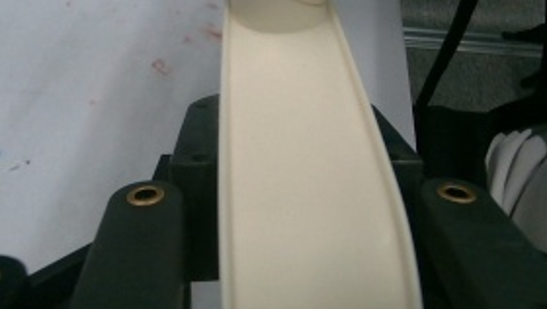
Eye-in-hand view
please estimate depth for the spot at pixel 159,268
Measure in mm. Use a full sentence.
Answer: The depth of the spot at pixel 159,268 is 61 mm.
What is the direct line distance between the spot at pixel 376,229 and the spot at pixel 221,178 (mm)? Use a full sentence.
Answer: The spot at pixel 376,229 and the spot at pixel 221,178 sit about 29 mm from each other.
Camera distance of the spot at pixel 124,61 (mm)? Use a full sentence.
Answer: The spot at pixel 124,61 has a depth from the camera of 267 mm.
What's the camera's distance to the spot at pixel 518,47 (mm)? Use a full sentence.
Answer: Along the camera's viewing axis, the spot at pixel 518,47 is 1299 mm out.
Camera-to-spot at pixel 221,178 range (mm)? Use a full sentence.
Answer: The estimated depth of the spot at pixel 221,178 from the camera is 78 mm.
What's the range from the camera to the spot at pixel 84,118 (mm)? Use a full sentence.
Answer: The spot at pixel 84,118 appears at a camera distance of 240 mm.
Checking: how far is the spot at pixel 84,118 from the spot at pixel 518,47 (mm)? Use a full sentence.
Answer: The actual distance between the spot at pixel 84,118 and the spot at pixel 518,47 is close to 1387 mm.
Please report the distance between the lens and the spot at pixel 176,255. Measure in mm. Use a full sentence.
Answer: The range from the camera to the spot at pixel 176,255 is 64 mm.
